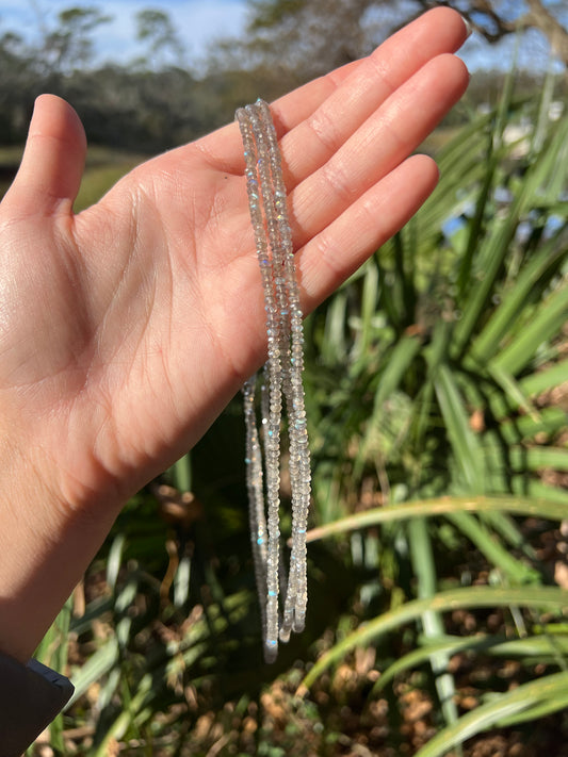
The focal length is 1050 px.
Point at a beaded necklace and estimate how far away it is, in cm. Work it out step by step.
Position in the image: (274, 390)
Edge pixels: (261, 100), (274, 658)
Apparent size = √((274 - 261)² + (658 - 100)²) = 558 px
Actual size ≈ 17.5 cm
Depth = focal length × actual size / apparent size = 1050 × 17.5 / 558 = 32.9 cm
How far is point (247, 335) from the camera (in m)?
0.323
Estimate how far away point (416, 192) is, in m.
0.315
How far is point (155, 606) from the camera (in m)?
0.431
